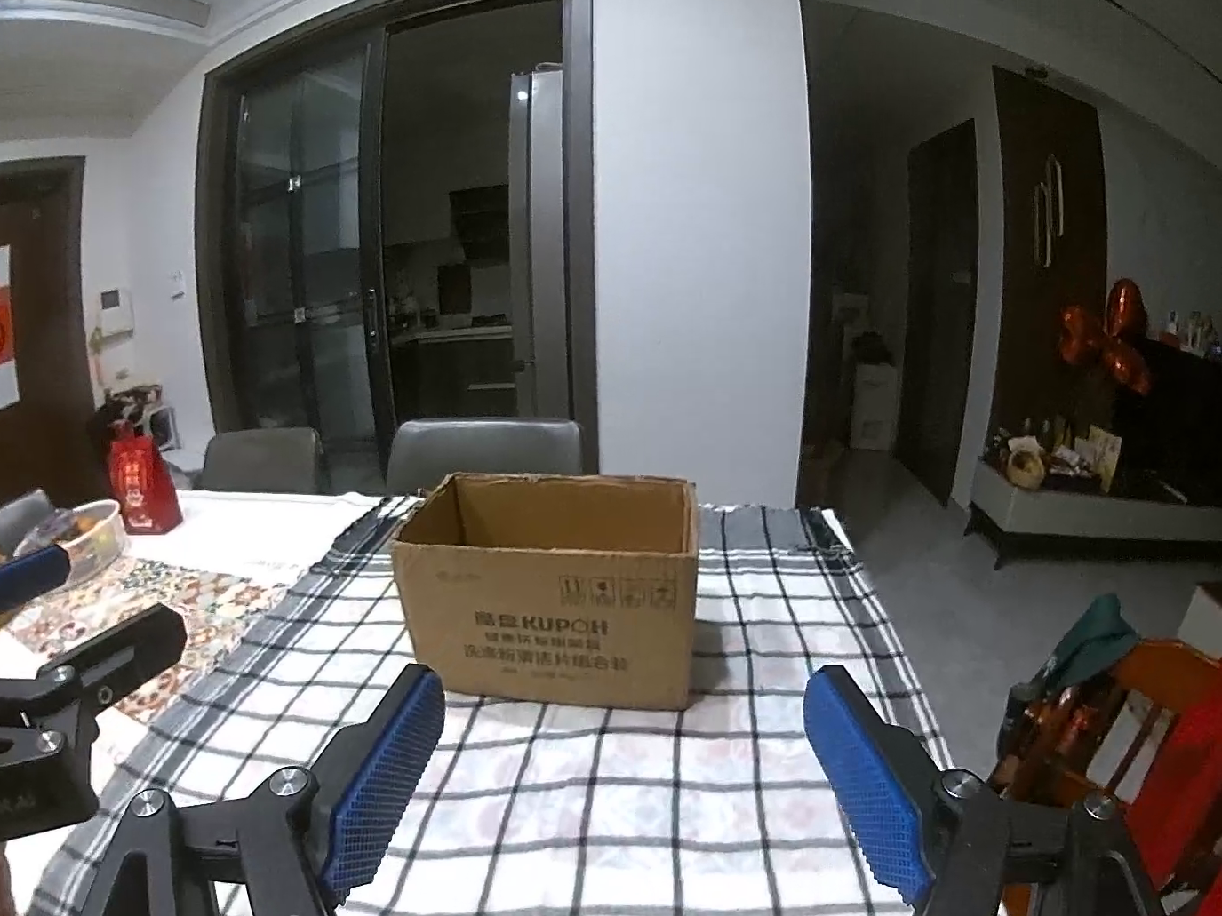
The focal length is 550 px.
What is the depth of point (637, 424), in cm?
156.0
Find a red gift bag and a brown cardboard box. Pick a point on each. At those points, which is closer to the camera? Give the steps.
Red gift bag: pixel (159, 512), depth: about 74.2 cm
Brown cardboard box: pixel (549, 588), depth: about 38.5 cm
Comparison: 38.5 < 74.2
Closer to the camera: brown cardboard box
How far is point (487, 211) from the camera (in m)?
3.217
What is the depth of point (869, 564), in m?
2.045
